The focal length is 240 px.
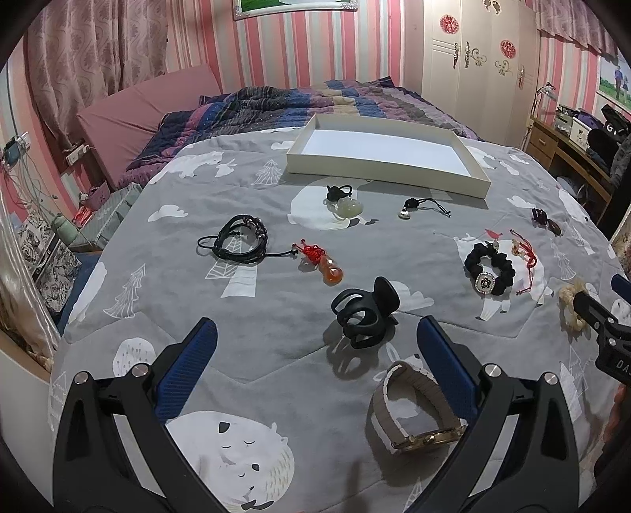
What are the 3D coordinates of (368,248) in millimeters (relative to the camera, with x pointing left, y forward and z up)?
(-59, 263, 4)

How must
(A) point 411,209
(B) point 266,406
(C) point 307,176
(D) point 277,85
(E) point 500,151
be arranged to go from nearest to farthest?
(B) point 266,406 < (A) point 411,209 < (C) point 307,176 < (E) point 500,151 < (D) point 277,85

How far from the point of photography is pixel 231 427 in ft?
0.47

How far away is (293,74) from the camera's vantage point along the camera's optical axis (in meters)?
2.28

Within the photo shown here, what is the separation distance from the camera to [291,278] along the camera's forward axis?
0.786 ft

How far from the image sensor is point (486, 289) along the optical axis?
0.688ft

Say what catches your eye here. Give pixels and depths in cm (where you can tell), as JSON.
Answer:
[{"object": "pale jade pendant", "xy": [345, 203], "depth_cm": 30.5}, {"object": "red-knotted amber gourd pendant", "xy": [323, 264], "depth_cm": 24.5}, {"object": "beige-strapped watch", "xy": [414, 410], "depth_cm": 14.7}, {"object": "black cord bracelet", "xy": [237, 239]}]

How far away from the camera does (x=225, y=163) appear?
42.2 cm

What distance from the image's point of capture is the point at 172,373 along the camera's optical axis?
0.07m

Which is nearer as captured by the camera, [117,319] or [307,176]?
[117,319]

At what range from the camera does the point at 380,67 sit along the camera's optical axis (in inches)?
85.42

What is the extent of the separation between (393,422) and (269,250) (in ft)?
0.68

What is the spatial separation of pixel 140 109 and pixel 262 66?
1638 mm

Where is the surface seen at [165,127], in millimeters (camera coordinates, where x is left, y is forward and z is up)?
(1034, 1296, 862)

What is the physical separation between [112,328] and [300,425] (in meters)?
0.22

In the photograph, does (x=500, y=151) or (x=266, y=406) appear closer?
(x=266, y=406)

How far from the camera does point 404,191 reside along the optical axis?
0.34 metres

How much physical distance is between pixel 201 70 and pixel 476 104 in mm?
3018
